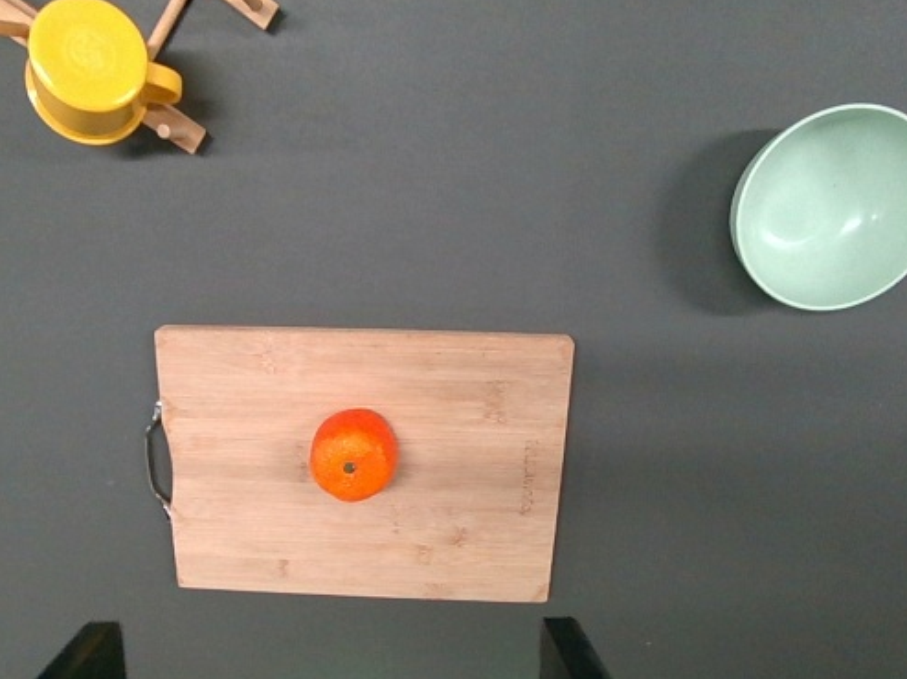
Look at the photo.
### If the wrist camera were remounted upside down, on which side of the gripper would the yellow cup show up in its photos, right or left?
right

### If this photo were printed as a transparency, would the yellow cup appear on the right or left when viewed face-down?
right

